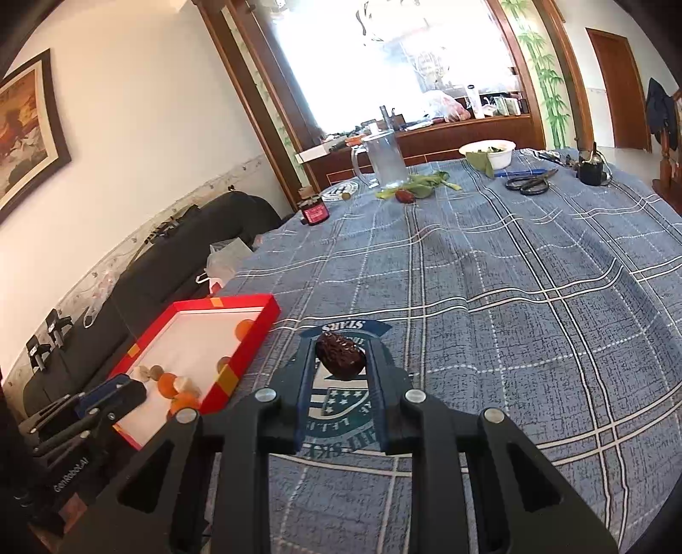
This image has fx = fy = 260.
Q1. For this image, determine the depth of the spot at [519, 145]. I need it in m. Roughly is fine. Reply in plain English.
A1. The distance from the camera to the spot at [519, 145] is 0.74m.

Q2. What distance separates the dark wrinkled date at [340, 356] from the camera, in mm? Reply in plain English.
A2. The dark wrinkled date at [340, 356] appears at a camera distance of 116mm.

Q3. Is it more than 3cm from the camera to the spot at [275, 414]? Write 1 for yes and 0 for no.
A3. 1

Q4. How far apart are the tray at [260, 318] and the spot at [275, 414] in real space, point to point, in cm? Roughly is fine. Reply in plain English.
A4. Measured in 3D, the distance from the tray at [260, 318] to the spot at [275, 414] is 26cm.

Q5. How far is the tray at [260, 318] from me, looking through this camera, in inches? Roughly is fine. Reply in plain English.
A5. The tray at [260, 318] appears at a camera distance of 12in.

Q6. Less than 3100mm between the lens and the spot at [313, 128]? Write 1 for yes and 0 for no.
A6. 1

